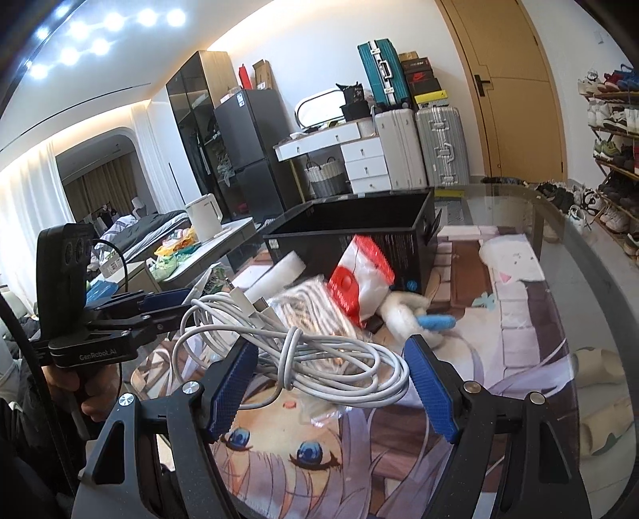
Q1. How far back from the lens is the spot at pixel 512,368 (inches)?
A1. About 5.1 inches

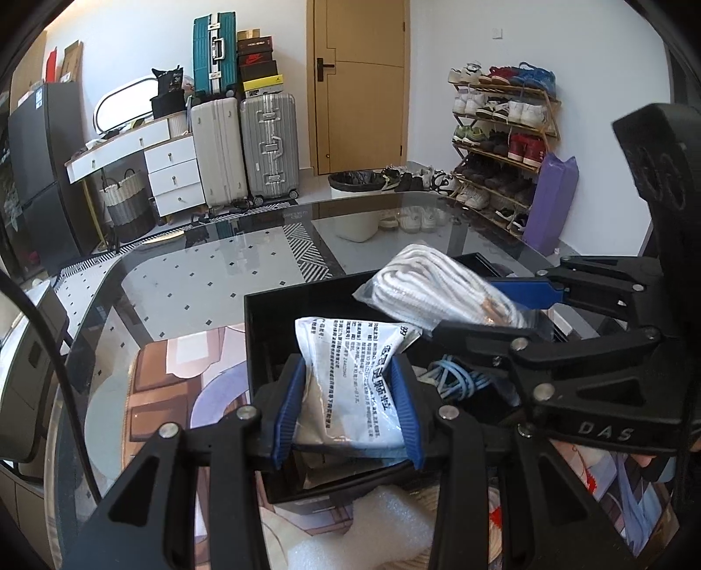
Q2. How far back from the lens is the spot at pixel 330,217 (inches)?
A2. About 18.3 inches

